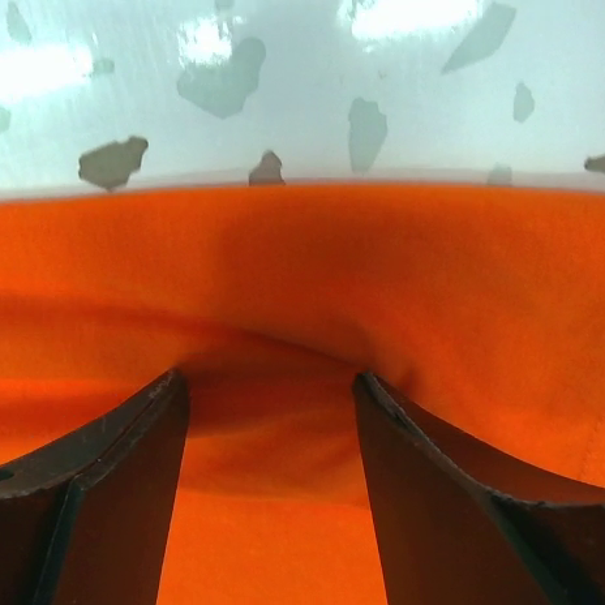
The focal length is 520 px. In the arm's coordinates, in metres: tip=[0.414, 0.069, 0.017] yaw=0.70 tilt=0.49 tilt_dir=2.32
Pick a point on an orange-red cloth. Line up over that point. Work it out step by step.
Orange-red cloth: at (519, 309)
Where the gripper would land: (269, 382)
Gap right in the image ~ 0.067 m
Gap up in the image ~ 0.024 m
Image right, in the arm's axes = (cos(yaw), sin(yaw)) = (cos(0.70), sin(0.70)) = (0.765, 0.644)
Image up, in the arm's axes = (-sin(yaw), cos(yaw)) = (-0.644, 0.765)
Move = gap right * image right + gap up * image up = 0.067 * (0.765, 0.644) + 0.024 * (-0.644, 0.765) = (0.036, 0.062) m
New position = tip + move = (0.414, 0.069) + (0.036, 0.062) = (0.450, 0.131) m
Length of the move = sqrt(0.036**2 + 0.062**2) = 0.072 m
Lined up before moving (within 0.02 m)? 0.072 >= 0.02, so no
